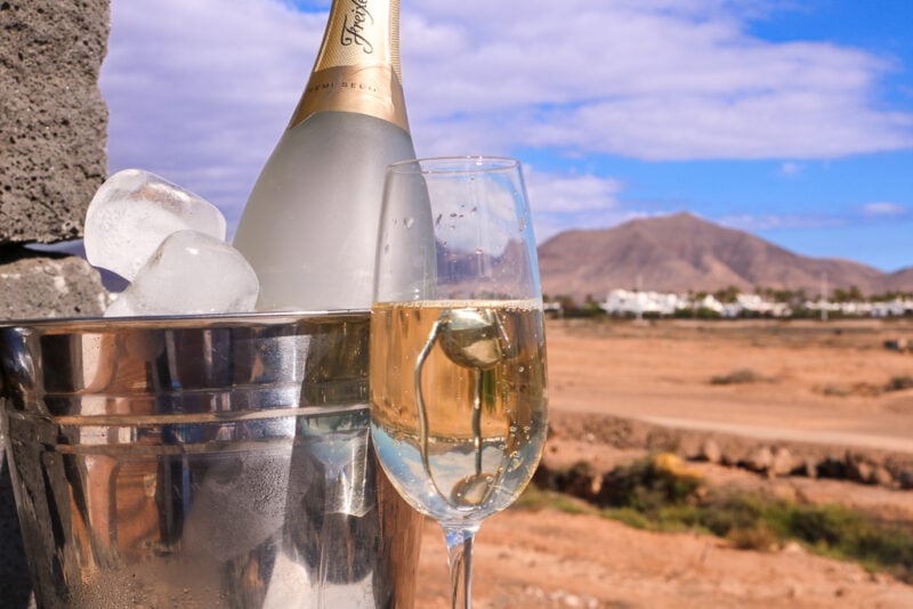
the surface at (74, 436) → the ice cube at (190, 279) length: 8.0 cm
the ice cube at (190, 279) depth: 57.9 cm
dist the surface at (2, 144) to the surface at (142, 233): 7.0 cm
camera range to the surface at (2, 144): 58.5 cm
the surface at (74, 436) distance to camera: 57.7 cm
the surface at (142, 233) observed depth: 58.2 cm
